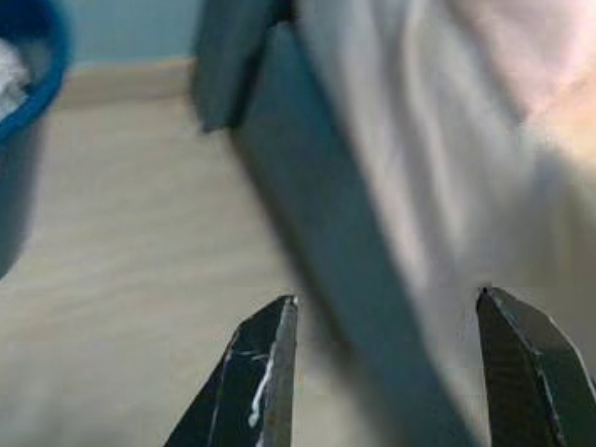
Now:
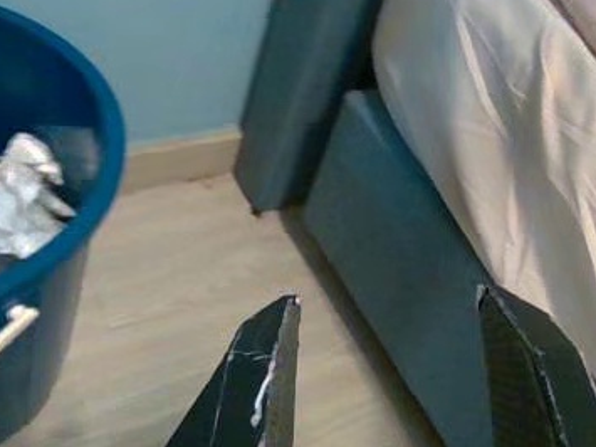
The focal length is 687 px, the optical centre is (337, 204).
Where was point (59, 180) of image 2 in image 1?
[27, 80]
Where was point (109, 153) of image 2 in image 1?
[60, 54]
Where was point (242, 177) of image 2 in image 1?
[191, 99]
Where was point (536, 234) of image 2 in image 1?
[397, 139]
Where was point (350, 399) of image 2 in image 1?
[268, 287]
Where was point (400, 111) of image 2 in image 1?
[311, 42]
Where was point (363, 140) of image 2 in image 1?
[284, 66]
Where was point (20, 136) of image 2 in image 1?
out of view
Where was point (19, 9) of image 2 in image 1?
out of view
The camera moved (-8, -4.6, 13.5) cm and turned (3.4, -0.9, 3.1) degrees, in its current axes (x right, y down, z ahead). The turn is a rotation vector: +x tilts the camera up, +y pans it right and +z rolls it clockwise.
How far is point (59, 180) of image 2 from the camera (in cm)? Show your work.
In image 1: (27, 80)
Lens distortion: small
Corrected for the turn = (27, 80) rotated by (-3.4, 0.9, -3.1) degrees = (37, 139)
Shift in y = 139 - 180 = -41 px
Pixels from centre = 139 - 204 = -65 px
Depth = (focal length × move down - pixels from centre × move ahead) / shift = (687 × (-4.6) - (-65) × 13.5) / (-41) = (-3160.2 - (-877.5)) / (-41) = -2282.7 / (-41) = 55.7 cm
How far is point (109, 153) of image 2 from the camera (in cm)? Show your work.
In image 1: (60, 54)
Lens distortion: small
Corrected for the turn = (60, 54) rotated by (-3.4, 0.9, -3.1) degrees = (69, 112)
Shift in y = 112 - 153 = -41 px
Pixels from centre = 112 - 204 = -92 px
Depth = (focal length × move down - pixels from centre × move ahead) / shift = (687 × (-4.6) - (-92) × 13.5) / (-41) = (-3160.2 - (-1242)) / (-41) = -1918.2 / (-41) = 46.8 cm
